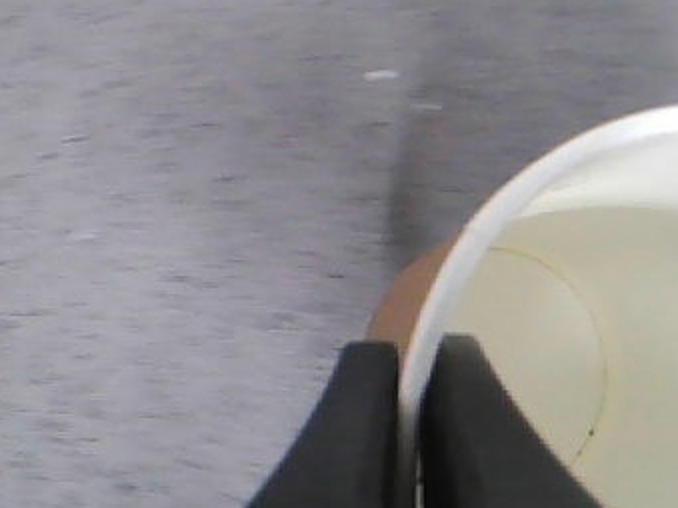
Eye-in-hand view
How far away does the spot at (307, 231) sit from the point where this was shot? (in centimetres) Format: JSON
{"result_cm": 29.4}
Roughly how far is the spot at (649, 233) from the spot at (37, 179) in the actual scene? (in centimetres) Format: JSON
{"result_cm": 19.7}
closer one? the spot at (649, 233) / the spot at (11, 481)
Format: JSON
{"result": "spot at (649, 233)"}
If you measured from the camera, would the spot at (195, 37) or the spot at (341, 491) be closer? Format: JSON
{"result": "spot at (341, 491)"}
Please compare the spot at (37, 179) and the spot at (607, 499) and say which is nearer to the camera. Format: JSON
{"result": "spot at (607, 499)"}
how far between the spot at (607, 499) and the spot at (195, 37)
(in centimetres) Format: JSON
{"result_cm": 19.0}
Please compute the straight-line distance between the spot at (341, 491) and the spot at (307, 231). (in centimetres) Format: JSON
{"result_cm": 21.1}
